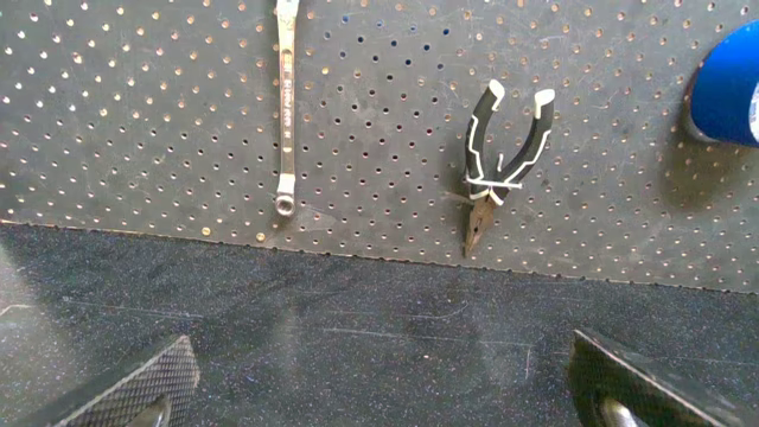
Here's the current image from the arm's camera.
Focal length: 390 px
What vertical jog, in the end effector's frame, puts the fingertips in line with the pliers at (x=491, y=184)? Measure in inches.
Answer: down by 1.7 in
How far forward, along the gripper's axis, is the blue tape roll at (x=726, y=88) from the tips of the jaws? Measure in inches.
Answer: about 9.6 in
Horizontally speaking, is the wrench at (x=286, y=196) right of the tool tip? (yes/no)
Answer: no
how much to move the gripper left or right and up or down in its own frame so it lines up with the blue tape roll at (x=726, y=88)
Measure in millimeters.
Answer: right by 251 mm / up by 31 mm
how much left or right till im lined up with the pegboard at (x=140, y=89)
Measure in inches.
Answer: left by 8.1 in
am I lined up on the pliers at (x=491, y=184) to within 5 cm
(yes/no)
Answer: no
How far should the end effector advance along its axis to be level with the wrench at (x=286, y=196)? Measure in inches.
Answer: about 9.5 in
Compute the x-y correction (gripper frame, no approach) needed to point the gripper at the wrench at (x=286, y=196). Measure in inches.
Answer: left by 3.6 in / down by 2.6 in
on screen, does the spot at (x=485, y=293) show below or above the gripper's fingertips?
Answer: above
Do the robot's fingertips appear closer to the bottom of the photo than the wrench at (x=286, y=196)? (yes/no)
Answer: yes
